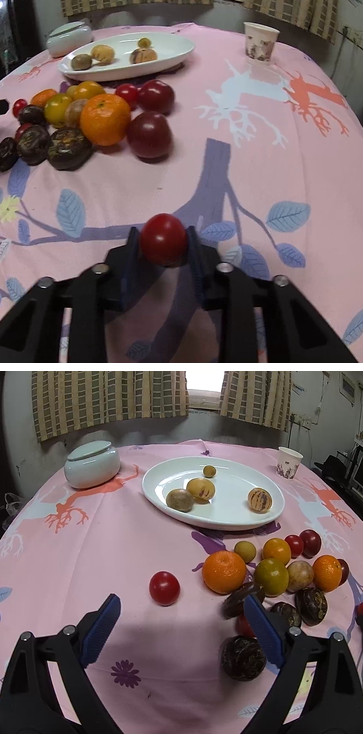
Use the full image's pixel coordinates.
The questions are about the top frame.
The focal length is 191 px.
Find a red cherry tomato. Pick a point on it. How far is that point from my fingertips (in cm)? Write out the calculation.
Where the fingertips would meet: pixel (165, 236), depth ≈ 12.9 cm
Red cherry tomato: pixel (164, 238), depth ≈ 10.3 cm
Forward = object depth - fingertip depth = 10.3 - 12.9 = -2.6 cm
Right of the fingertips ≈ -0.1 cm
Down from the fingertips ≈ -0.7 cm
Distance = √(forward² + right² + down²) = √((-2.6)² + (-0.1)² + (-0.7)²) = 2.7 cm
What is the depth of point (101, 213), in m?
0.139
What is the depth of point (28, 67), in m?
0.376
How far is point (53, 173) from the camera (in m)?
0.163
